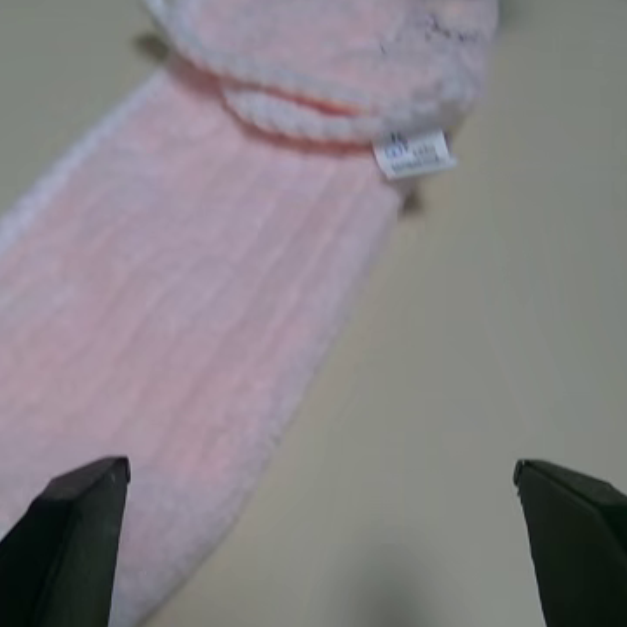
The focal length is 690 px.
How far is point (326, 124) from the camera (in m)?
0.257
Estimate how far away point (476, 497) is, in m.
0.192
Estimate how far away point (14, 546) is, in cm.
8.8
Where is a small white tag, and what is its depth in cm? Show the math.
Location: (415, 155)
Edges: (377, 161), (451, 147)
Size in pixels = sqrt((451 - 377)**2 + (161 - 147)**2) = 75 px
Actual size ~ 2.9 cm
Distance from the camera = focal length * actual size / size in pixels = 690 * 2.9 / 75 = 26.7 cm
